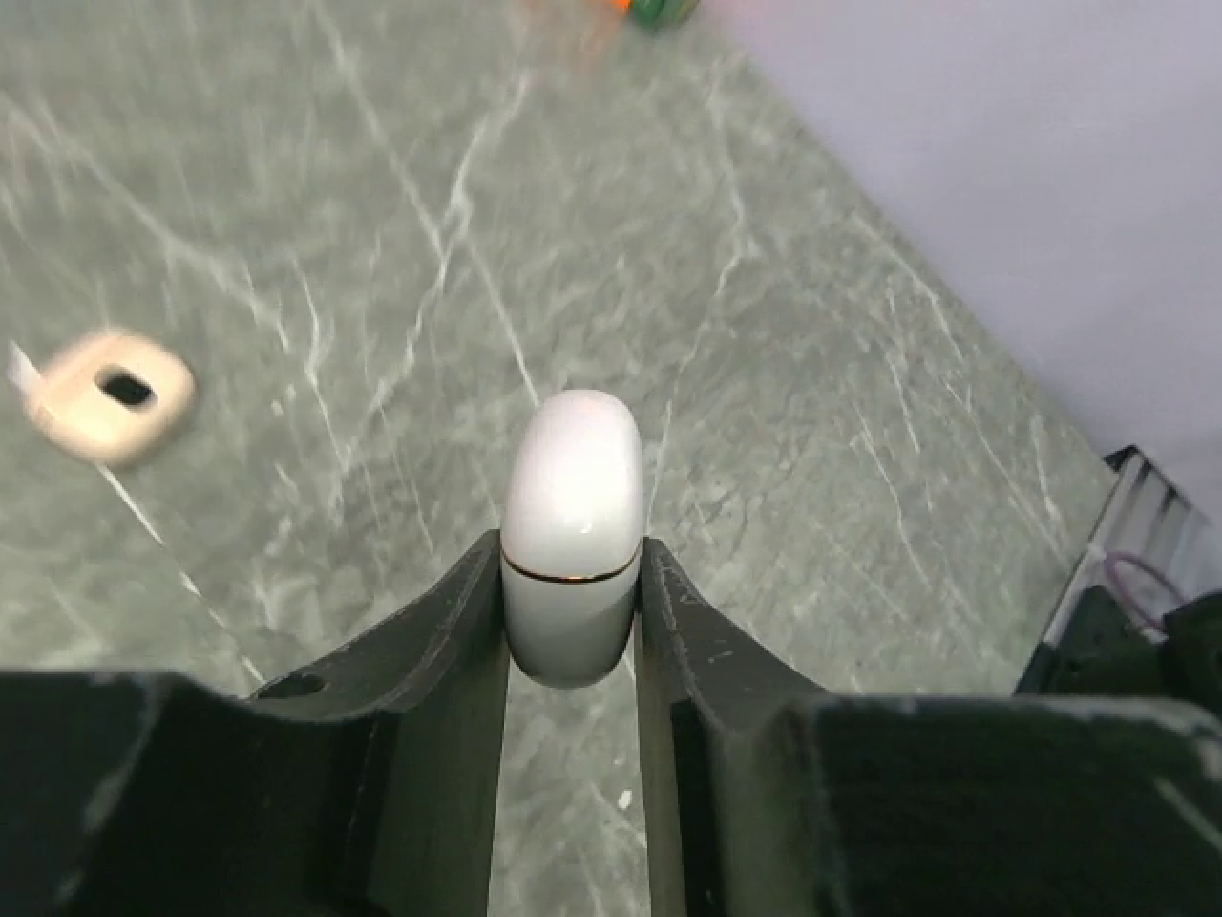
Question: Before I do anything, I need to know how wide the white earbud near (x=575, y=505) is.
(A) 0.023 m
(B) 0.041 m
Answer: A

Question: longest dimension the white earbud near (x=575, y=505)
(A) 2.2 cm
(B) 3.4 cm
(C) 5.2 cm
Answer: C

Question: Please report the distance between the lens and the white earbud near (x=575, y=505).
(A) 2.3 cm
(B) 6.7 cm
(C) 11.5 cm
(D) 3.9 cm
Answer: C

